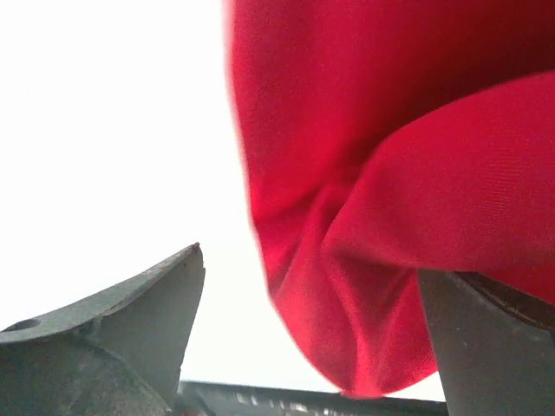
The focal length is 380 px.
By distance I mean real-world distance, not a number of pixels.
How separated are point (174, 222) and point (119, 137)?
0.236 ft

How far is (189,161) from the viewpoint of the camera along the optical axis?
0.242 m

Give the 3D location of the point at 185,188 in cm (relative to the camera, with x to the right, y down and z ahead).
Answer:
(-6.2, -1.3, 26.1)

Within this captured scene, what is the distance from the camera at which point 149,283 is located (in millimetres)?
103

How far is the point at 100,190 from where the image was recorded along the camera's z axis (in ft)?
1.078

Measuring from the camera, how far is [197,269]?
0.462 ft

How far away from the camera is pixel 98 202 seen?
1.129 feet

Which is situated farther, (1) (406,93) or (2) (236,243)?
(2) (236,243)

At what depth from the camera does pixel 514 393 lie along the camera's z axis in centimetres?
7.3

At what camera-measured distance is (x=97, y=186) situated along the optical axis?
1.072ft

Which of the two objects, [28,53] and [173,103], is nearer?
[173,103]

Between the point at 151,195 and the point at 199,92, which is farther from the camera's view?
the point at 151,195

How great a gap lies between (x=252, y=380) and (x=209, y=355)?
0.057 metres

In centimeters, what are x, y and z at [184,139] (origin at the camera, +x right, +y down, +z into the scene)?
(-5.6, -4.2, 23.2)

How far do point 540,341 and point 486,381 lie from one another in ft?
0.089

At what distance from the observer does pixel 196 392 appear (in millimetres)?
524

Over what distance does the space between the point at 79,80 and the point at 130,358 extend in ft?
0.737
